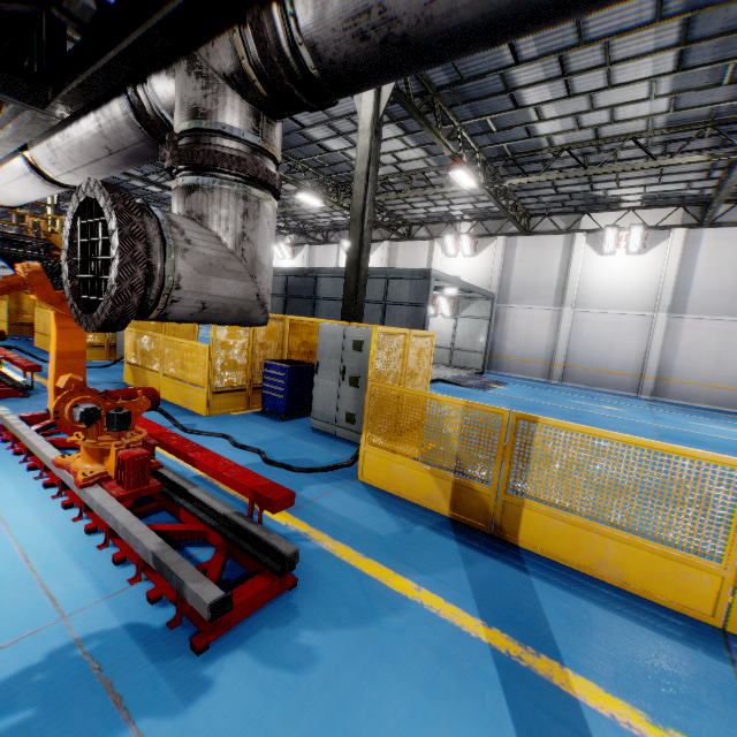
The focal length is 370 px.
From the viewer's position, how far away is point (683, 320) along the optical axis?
17.1 m

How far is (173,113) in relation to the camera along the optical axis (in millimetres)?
1887

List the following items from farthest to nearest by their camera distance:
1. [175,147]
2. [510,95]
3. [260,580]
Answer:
[510,95]
[260,580]
[175,147]

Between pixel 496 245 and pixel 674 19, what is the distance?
46.1ft

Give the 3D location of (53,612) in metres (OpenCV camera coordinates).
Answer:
(-2.29, 1.77, 2.68)

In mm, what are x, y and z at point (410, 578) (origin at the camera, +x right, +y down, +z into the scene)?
(392, 1958, 3434)

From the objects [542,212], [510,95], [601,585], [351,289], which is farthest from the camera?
[542,212]

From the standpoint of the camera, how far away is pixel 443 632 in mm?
2861

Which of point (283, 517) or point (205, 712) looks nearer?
point (205, 712)

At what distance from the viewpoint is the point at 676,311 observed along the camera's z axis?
56.6 feet

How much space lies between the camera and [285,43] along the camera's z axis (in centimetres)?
137

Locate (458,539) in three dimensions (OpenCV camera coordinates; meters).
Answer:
(1.02, 1.93, 4.16)

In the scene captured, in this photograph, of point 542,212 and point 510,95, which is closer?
point 510,95

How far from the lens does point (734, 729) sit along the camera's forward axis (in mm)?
2350

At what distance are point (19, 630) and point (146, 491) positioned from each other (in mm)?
1397

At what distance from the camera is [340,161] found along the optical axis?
16.4 metres

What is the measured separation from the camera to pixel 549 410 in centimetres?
1231

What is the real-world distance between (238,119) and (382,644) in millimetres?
3377

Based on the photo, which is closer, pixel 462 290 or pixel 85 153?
pixel 85 153

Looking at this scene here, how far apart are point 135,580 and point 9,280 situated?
282 cm

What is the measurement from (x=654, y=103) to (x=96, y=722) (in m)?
15.7

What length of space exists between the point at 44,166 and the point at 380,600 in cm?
453

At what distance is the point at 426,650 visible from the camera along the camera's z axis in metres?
2.69
